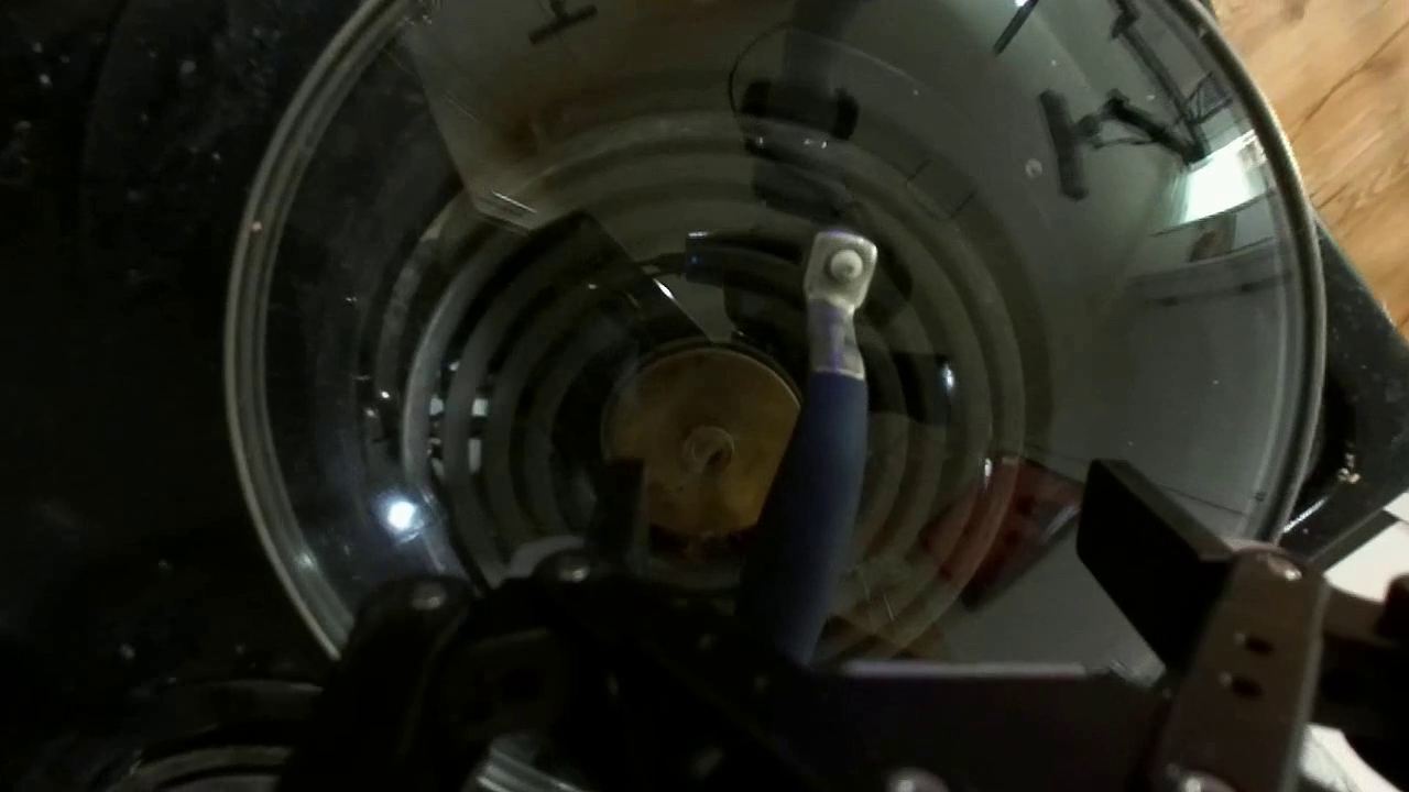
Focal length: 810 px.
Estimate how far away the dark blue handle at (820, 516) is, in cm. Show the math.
Actual size ≈ 1.8 cm
Endpoints: (767, 499), (854, 528)
Size in the image = √((854 - 767)² + (528 - 499)²) = 92 px
Distance = focal length × actual size / size in the image = 810 × 1.8 / 92 = 15.8 cm
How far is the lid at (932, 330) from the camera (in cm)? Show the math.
Actual size ≈ 30.3 cm
Endpoints: (228, 320), (1320, 336)
Size in the image = √((1320 - 228)² + (336 - 320)²) = 1092 px
Distance = focal length × actual size / size in the image = 810 × 30.3 / 1092 = 22.5 cm
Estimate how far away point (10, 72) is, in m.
0.214
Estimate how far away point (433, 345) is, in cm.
22.7
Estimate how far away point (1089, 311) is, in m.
0.239
